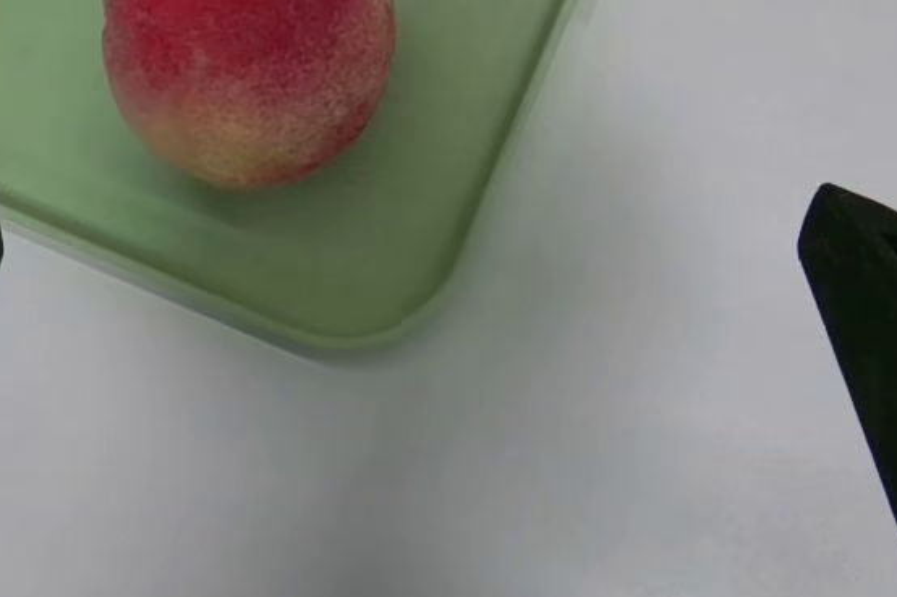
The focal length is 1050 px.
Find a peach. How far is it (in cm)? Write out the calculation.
Position in the image: (246, 23)
Opposite edges: (102, 31), (395, 31)
Size in pixels = 395 - 102 = 293 px
True size: about 6.9 cm
Depth = focal length * true size / size in pixels = 1050 * 6.9 / 293 = 24.7 cm
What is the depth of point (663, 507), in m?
0.259
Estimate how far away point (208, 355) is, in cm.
28.8
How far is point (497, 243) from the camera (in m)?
0.279
